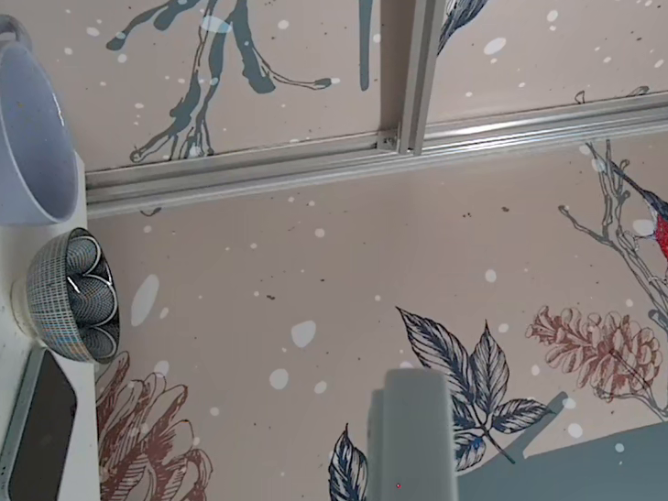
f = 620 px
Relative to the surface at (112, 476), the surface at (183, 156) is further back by 13 cm.
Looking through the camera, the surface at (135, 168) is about 85 cm away.
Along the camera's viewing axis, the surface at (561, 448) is 69 cm out.
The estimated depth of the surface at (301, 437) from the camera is 72 cm.
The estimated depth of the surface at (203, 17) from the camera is 68 cm.
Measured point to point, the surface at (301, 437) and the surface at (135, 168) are 39 cm apart.
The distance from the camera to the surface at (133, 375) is 77 cm.
